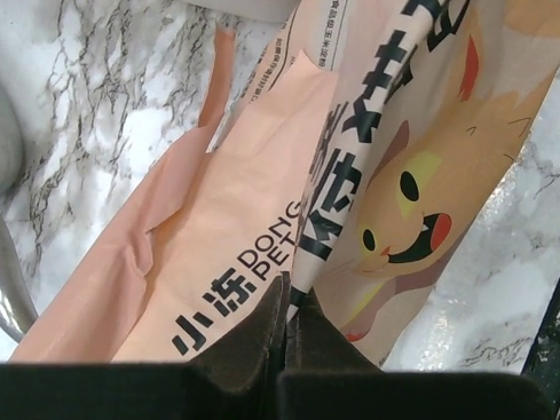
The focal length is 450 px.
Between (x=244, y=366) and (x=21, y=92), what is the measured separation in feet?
0.963

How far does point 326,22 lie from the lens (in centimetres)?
18.2

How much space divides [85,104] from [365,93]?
24.0 centimetres

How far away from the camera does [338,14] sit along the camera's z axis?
178mm

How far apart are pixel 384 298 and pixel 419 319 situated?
0.275 ft

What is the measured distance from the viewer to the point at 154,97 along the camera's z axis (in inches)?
11.30

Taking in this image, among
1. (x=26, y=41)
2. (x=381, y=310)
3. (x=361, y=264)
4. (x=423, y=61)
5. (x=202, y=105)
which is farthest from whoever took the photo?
(x=26, y=41)

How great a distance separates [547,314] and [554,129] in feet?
0.356

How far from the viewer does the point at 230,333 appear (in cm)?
9.7

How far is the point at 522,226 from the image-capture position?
0.245 meters

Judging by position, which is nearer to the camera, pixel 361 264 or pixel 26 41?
pixel 361 264

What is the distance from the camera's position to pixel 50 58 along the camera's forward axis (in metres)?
0.301

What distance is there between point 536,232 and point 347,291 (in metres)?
0.146

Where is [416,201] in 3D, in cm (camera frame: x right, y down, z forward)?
(5.0, -0.3, 16.1)

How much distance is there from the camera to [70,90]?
0.296 metres

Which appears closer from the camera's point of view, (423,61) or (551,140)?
(423,61)

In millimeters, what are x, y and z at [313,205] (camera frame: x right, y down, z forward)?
(8, -1, 109)

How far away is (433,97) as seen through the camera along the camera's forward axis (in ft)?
0.444

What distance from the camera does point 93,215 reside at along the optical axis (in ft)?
0.941

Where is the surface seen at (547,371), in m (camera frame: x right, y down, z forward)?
(0.159, 0.096, 0.249)

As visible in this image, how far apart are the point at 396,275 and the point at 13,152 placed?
23.6 cm

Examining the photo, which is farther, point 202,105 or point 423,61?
point 202,105

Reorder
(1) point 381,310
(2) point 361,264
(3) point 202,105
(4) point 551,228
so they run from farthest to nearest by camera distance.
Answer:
(3) point 202,105
(4) point 551,228
(1) point 381,310
(2) point 361,264
